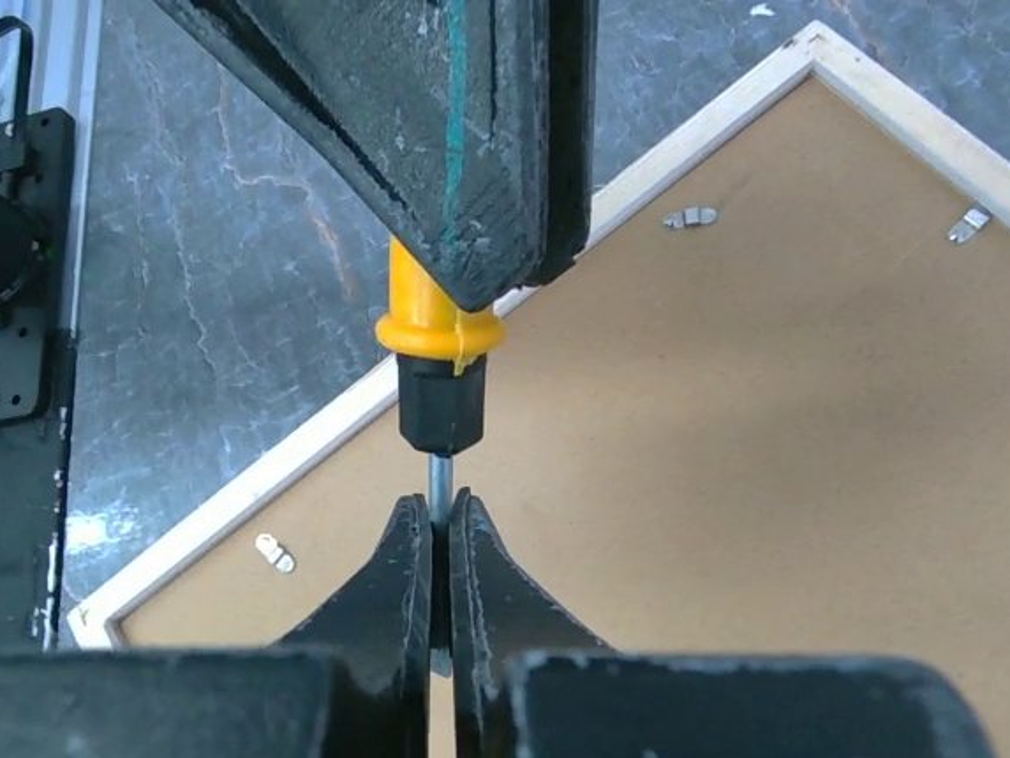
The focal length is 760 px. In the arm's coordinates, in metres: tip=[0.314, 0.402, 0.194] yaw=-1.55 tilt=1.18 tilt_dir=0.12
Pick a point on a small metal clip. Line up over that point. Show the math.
Small metal clip: pixel (972, 221)
Where the gripper would land: (550, 582)
Gap right in the image ≈ 0.174 m
Gap up in the image ≈ 0.134 m
Image right, in the arm's axes = (cos(yaw), sin(yaw)) = (cos(-1.55), sin(-1.55)) = (0.021, -1.000)
Image up, in the arm's axes = (-sin(yaw), cos(yaw)) = (1.000, 0.021)
Move = gap right × image right + gap up × image up = 0.174 × (0.021, -1.000) + 0.134 × (1.000, 0.021) = (0.138, -0.171) m
Goal = tip + move = (0.314, 0.402) + (0.138, -0.171) = (0.452, 0.231) m
Length of the move = √(0.138² + (-0.171)²) = 0.220 m
Lined up to begin with (within 0.02 m)? 0.220 ≥ 0.02, so no
